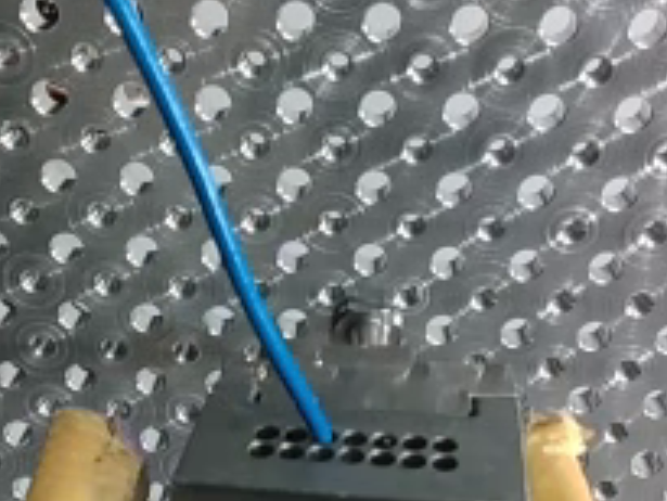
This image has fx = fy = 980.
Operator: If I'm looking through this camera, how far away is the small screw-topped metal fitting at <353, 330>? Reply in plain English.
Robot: The range from the camera to the small screw-topped metal fitting at <353, 330> is 0.263 meters.
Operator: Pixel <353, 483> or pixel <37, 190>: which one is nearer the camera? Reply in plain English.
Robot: Pixel <353, 483> and pixel <37, 190> differ in depth, and the closer of them is pixel <353, 483>.
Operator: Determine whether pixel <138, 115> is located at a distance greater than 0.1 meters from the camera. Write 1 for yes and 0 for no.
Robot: 1
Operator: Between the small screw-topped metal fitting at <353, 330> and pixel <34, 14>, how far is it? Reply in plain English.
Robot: The straight-line distance between pixel <34, 14> and the small screw-topped metal fitting at <353, 330> is 0.113 meters.
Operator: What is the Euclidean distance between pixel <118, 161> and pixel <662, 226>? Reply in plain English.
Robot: The Euclidean distance from pixel <118, 161> to pixel <662, 226> measures 0.142 meters.
